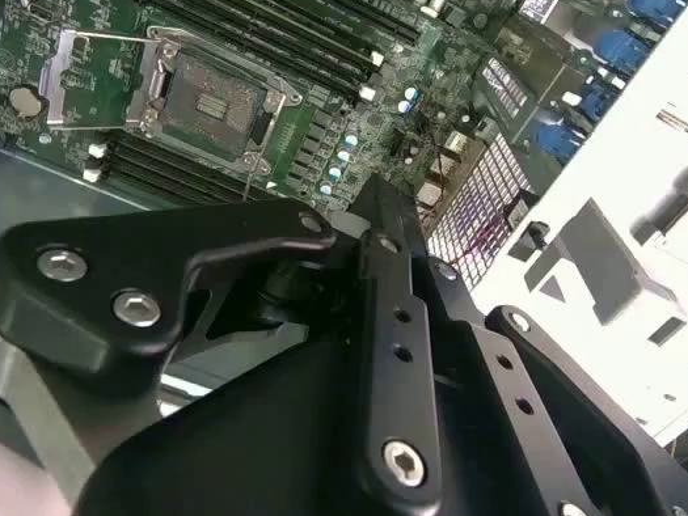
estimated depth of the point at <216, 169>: 365 mm
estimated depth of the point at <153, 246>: 83 mm
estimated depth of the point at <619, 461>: 89 mm
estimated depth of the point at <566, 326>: 457 mm
